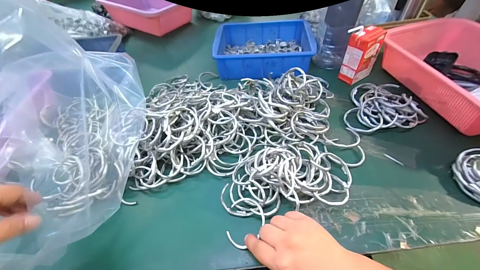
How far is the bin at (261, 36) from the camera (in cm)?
55.6
